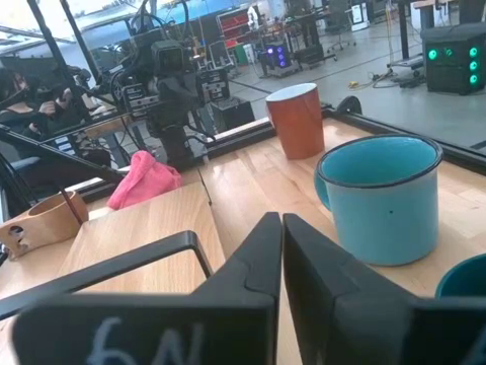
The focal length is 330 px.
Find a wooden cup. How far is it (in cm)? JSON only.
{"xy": [36, 223], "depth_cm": 56.3}
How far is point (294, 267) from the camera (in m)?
0.09
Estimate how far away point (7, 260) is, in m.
0.59
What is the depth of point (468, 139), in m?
2.26
